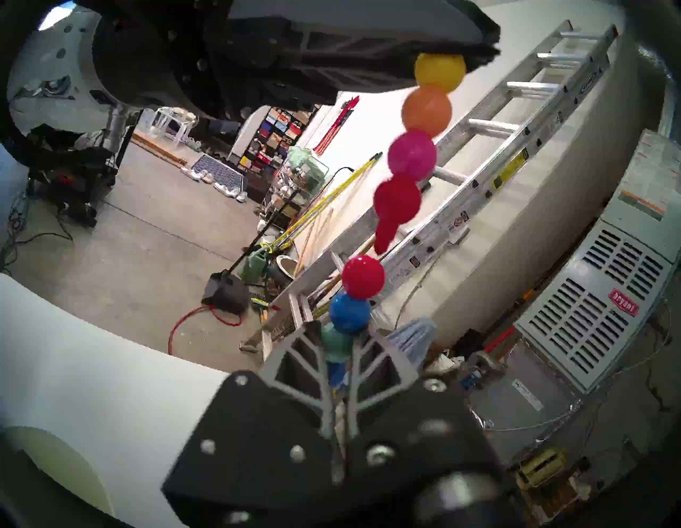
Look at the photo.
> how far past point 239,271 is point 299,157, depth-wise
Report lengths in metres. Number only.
0.85
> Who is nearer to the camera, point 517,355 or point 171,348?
point 517,355
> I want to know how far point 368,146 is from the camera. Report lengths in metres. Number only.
2.40
